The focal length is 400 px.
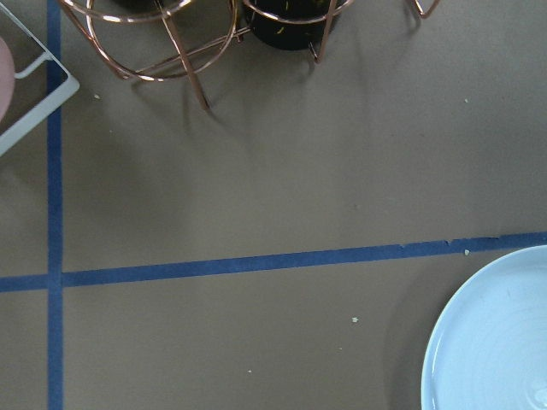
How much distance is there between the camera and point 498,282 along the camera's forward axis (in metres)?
0.266

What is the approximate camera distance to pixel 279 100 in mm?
283

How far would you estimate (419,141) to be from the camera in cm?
28.2

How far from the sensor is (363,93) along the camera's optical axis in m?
0.286

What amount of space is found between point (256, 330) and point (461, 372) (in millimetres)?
136

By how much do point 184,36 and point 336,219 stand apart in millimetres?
171

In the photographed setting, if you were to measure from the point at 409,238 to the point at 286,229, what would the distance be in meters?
0.085

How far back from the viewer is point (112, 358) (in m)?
0.257

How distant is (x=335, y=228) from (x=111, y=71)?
0.633 ft

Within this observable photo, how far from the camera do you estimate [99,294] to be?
0.262 meters

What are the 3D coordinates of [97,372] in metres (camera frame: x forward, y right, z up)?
(0.255, -0.113, -0.107)

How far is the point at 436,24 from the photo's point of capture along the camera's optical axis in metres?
0.295

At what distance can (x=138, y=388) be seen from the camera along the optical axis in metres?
0.255

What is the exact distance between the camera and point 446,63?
0.291m

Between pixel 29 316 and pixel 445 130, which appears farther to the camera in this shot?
pixel 445 130

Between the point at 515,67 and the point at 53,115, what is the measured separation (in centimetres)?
33.5

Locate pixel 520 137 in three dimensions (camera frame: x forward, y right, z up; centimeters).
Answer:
(28.5, 17.7, 5.1)

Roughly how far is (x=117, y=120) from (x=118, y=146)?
0.063 feet

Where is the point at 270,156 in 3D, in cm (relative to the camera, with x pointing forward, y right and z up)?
(27.8, -0.2, 3.5)
